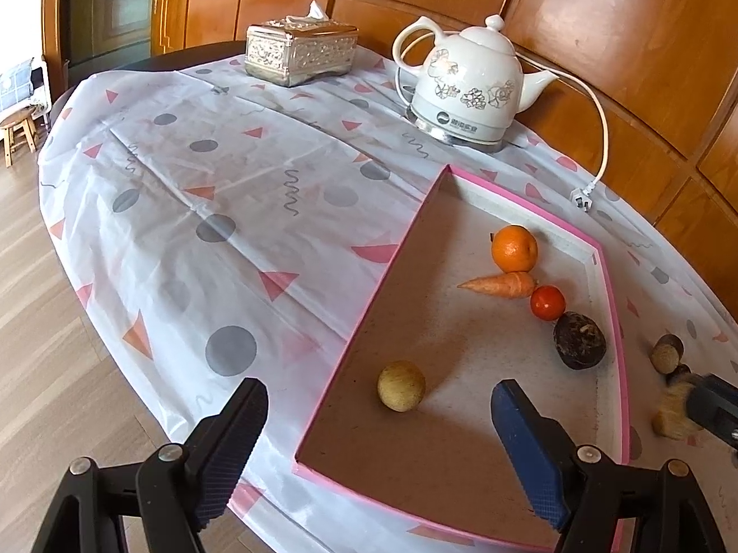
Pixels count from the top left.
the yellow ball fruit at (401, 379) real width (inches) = 0.9
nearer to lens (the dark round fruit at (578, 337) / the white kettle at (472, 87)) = dark round fruit
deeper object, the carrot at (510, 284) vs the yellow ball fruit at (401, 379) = carrot
